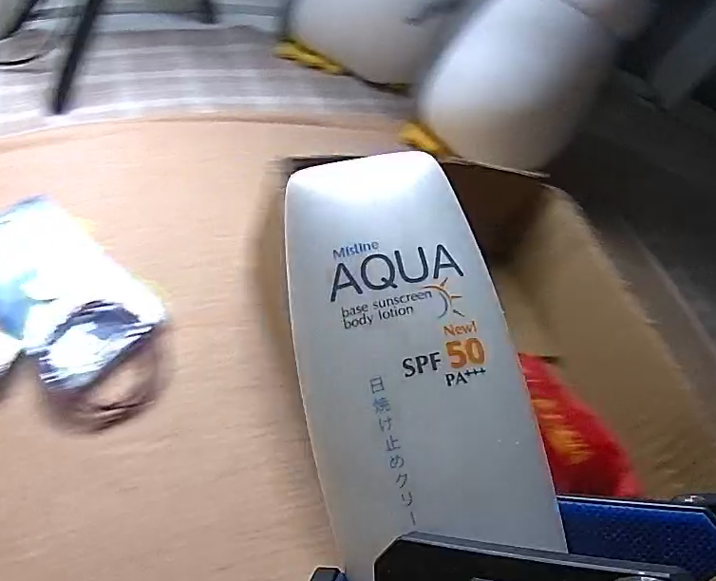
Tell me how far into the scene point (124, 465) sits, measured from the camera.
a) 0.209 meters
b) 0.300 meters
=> a)
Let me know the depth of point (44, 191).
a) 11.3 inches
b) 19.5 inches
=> a)
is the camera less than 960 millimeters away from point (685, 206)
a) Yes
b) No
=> a)
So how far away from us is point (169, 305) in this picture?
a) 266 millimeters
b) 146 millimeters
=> a)
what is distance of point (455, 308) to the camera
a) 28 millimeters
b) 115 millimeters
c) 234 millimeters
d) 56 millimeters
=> b)
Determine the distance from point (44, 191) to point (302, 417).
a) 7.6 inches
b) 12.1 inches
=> a)
